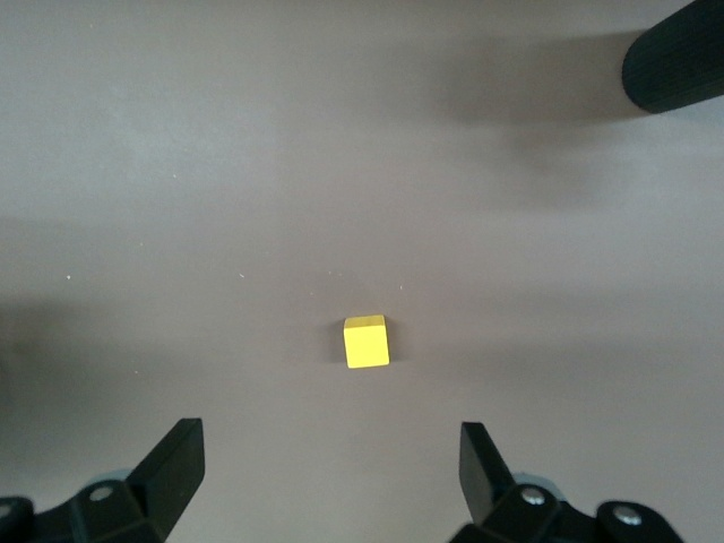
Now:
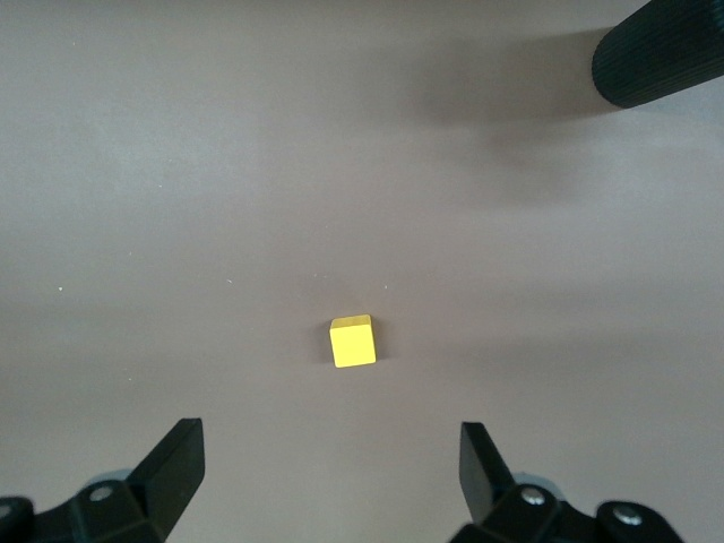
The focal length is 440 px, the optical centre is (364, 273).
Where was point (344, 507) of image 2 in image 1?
[349, 509]
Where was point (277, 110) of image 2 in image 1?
[298, 102]
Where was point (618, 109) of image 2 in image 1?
[647, 114]
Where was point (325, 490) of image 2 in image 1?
[330, 491]
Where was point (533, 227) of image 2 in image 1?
[554, 232]
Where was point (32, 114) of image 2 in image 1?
[46, 98]
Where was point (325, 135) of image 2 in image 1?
[345, 130]
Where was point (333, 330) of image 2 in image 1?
[346, 330]
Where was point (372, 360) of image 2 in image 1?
[386, 361]
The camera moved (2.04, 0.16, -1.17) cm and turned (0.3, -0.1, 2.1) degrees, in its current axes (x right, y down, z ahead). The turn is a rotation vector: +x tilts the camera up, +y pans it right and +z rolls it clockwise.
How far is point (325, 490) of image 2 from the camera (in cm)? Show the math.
In image 1: (330, 491)
Lens distortion: small
With the camera's turn undone = (330, 491) rotated by (-0.3, 0.1, -2.1) degrees = (339, 495)
Parallax in x = 339 - 325 = 14 px
Pixels from centre = 339 - 364 = -25 px
Depth = (focal length * move right - pixels from centre * move ahead) / parallax = (440 * 2.04 - (-25) * (-1.17)) / 14 = (897.6 - 29.25) / 14 = 868.35 / 14 = 62.0 cm
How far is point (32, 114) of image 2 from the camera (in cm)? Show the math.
In image 1: (46, 98)
Lens distortion: small
With the camera's turn undone = (46, 98) rotated by (-0.3, 0.1, -2.1) degrees = (42, 113)
Parallax in x = 42 - 32 = 10 px
Pixels from centre = 42 - 364 = -322 px
Depth = (focal length * move right - pixels from centre * move ahead) / parallax = (440 * 2.04 - (-322) * (-1.17)) / 10 = (897.6 - 376.74) / 10 = 520.86 / 10 = 52.1 cm
